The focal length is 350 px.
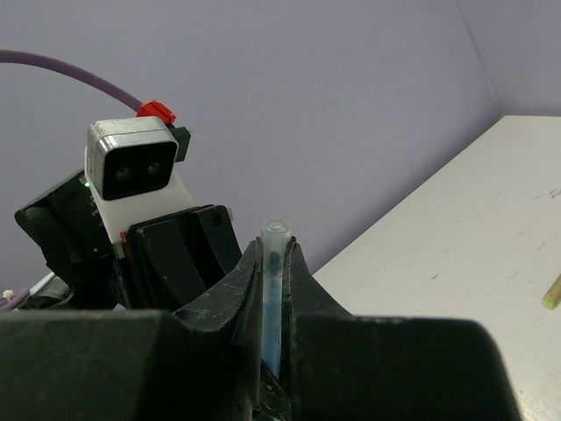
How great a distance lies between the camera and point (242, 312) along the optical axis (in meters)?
0.078

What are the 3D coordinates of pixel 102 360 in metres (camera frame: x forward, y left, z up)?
(0.031, 0.017, -0.014)

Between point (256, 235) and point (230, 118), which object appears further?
point (256, 235)

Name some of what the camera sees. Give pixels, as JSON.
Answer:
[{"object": "purple cable", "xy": [61, 63]}, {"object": "yellow pen", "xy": [551, 290]}]

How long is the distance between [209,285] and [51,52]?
20.72 inches

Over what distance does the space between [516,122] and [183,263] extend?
29.62 inches

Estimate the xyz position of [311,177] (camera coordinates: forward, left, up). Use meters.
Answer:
(0.692, -0.048, 0.062)

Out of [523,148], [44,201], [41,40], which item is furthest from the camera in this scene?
[523,148]

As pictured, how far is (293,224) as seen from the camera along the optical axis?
27.86 inches

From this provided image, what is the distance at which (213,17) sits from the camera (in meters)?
0.571

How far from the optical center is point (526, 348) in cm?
37.4

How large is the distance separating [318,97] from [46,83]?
451 mm

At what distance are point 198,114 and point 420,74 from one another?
1.472 feet

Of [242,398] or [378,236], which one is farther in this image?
[378,236]

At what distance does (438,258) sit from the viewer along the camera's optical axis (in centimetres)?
55.1

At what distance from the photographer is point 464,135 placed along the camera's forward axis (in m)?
0.762

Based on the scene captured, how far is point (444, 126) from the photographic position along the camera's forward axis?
0.743 metres

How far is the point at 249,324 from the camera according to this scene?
0.074m
